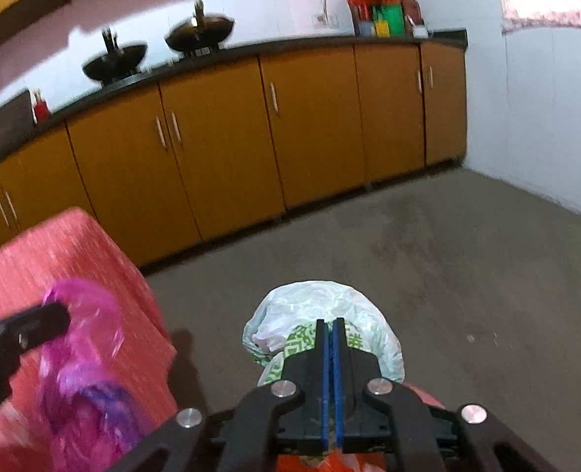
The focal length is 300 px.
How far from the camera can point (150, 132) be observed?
96.6cm

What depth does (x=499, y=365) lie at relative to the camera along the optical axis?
0.531m

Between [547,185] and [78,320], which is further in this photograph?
[547,185]

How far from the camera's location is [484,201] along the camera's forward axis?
1.210m

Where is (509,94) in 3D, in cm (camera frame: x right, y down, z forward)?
(108.5, -75.9, 112.5)

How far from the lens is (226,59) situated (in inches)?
37.53

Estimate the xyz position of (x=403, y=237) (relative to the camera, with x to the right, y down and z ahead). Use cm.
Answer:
(42.5, 0.4, 108.8)

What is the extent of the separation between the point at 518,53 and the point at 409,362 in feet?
4.935

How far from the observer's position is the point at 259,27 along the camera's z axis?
139.1 centimetres

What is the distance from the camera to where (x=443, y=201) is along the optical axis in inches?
50.21

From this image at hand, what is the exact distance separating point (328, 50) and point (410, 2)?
90.9 cm

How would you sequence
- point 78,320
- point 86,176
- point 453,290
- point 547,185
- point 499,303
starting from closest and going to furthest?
point 78,320
point 499,303
point 453,290
point 86,176
point 547,185

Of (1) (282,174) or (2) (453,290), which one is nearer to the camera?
(2) (453,290)

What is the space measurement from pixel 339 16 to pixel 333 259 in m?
1.517

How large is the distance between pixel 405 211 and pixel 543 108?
0.901 metres

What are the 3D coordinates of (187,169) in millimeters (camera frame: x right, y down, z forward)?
(-391, -252, 1076)

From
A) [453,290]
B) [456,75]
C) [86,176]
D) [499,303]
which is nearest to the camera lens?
[499,303]

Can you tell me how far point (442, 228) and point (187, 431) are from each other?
3.962 ft

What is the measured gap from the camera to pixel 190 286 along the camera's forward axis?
3.564 feet

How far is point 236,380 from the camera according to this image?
2.263ft

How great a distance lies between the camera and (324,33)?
1.522 meters

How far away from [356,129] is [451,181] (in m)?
0.641

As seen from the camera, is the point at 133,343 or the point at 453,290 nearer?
the point at 133,343
